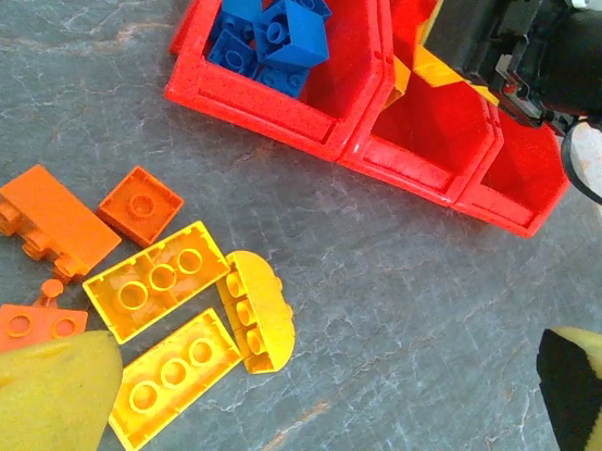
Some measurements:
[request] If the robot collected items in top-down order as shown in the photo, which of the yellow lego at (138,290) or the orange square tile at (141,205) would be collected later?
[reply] the yellow lego
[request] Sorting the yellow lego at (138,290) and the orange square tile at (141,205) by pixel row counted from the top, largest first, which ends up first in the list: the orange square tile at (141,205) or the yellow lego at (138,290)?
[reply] the yellow lego
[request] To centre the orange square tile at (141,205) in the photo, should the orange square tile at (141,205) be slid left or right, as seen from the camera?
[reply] right
